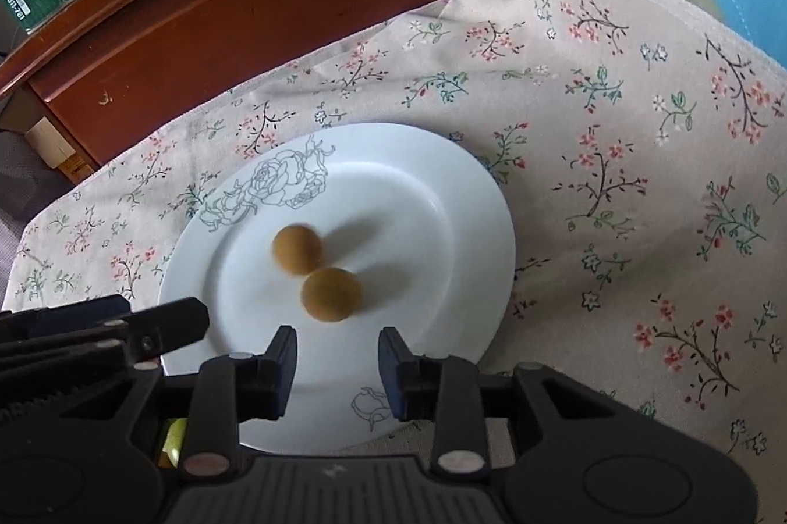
sensor-to-brown fruit at column 298, row 246 distance: 232 millimeters
object width the brownish fruit at column 330, row 294: 29 millimeters
true width of the brown fruit at column 298, row 246: 28 millimeters
